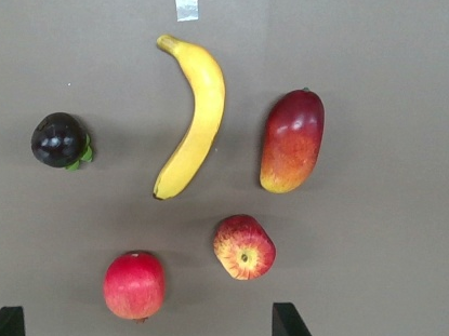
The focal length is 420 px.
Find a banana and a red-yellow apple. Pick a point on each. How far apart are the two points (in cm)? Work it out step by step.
Banana: pixel (199, 65), depth ≈ 45.5 cm
Red-yellow apple: pixel (242, 245), depth ≈ 47.2 cm
Difference across the image ≈ 20.6 cm
Depth difference = 47.2 - 45.5 = 1.7 cm
Straight-line distance = sqrt(difference across the image^2 + depth difference^2) = sqrt(20.6^2 + 1.7^2) = 20.7 cm
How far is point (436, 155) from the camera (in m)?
0.51
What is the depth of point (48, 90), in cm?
49.2
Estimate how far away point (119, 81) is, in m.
0.49
